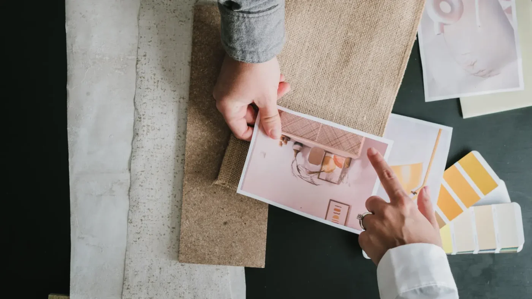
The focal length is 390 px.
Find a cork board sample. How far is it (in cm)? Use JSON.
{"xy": [203, 156], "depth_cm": 44.3}
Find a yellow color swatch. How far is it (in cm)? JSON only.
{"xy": [477, 173], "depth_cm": 43.1}
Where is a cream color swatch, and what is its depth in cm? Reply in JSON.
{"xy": [485, 228], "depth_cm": 42.9}
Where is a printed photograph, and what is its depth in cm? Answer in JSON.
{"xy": [312, 169], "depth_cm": 42.9}
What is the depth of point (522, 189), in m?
0.43
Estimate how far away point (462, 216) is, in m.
0.43
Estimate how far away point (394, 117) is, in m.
0.43
